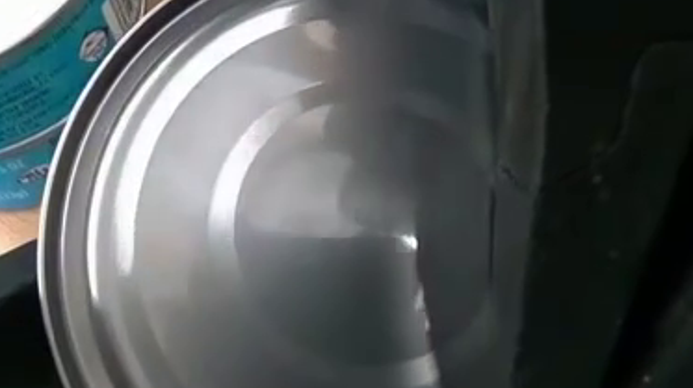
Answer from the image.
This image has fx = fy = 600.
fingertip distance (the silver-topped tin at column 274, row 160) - 0.027 m
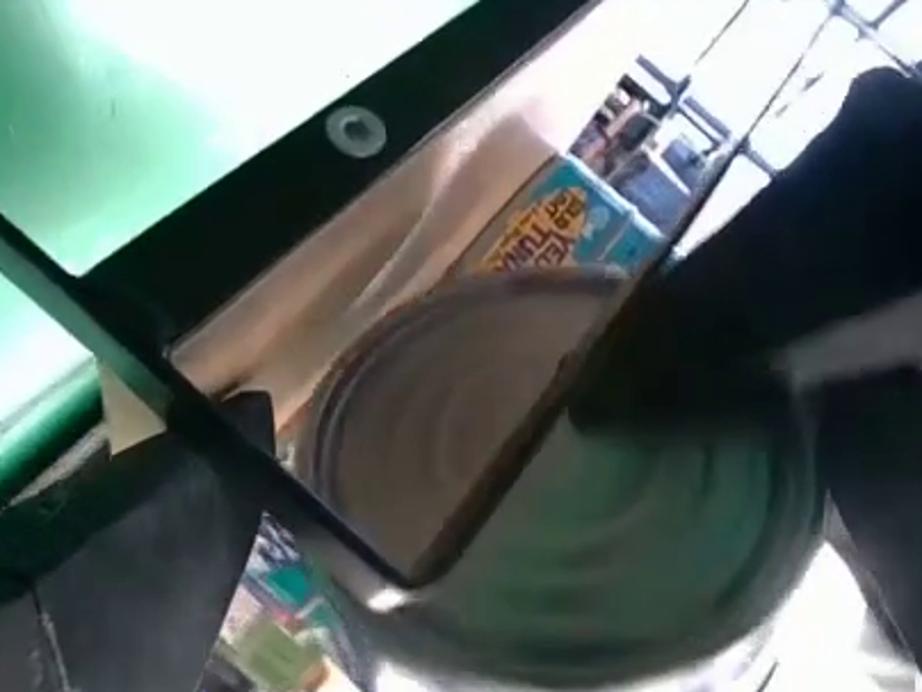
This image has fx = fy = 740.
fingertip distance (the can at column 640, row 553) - 0.020 m
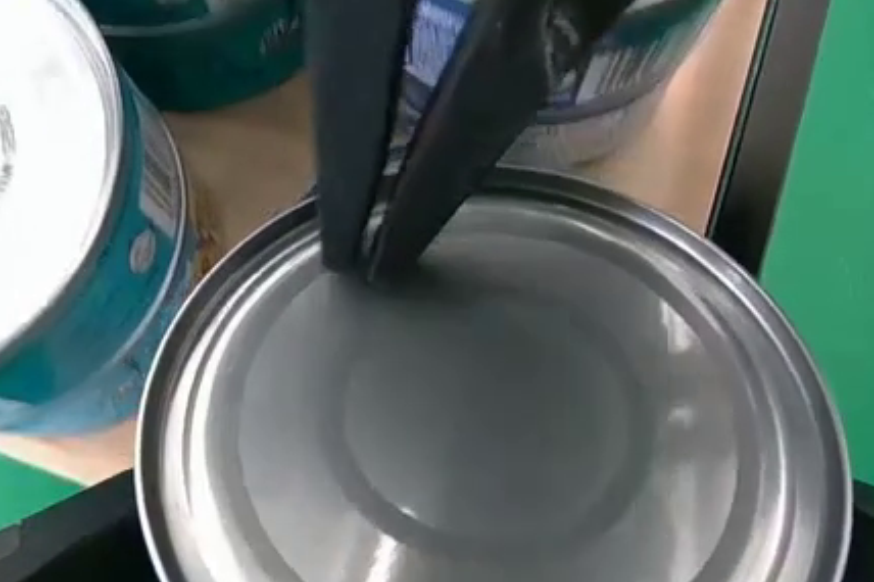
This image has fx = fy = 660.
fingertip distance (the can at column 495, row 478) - 0.033 m
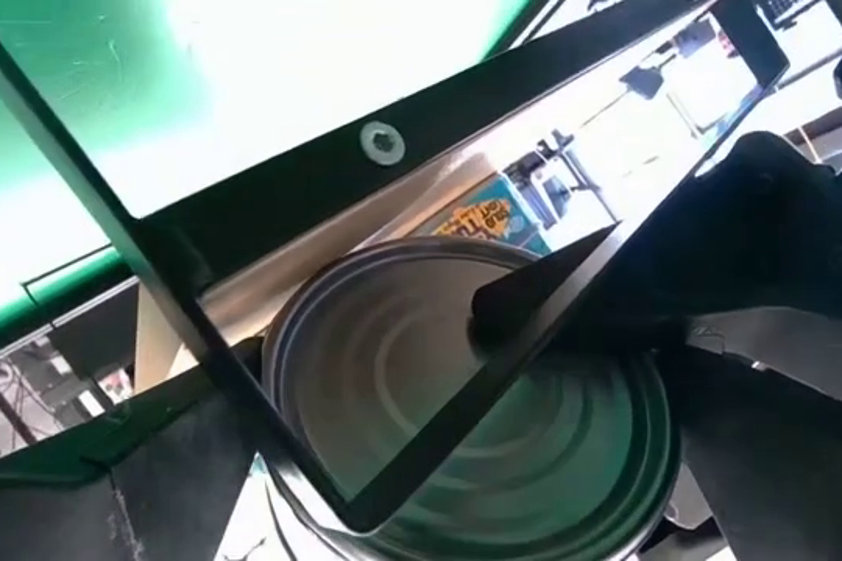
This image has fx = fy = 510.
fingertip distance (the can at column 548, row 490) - 0.030 m
